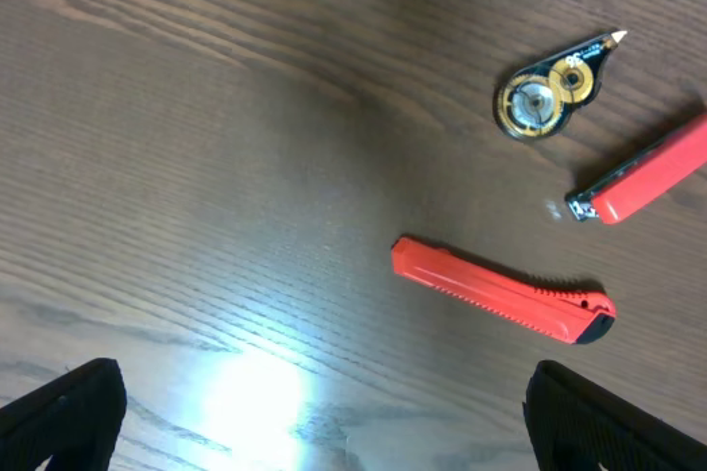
1. Is the red utility knife at (571, 315) to the gripper's left or to its right?
Right
2. If the gripper moves 300 millimetres in the direction it points, is it still short of the red utility knife at (571, 315), or not? (Y/N)
N
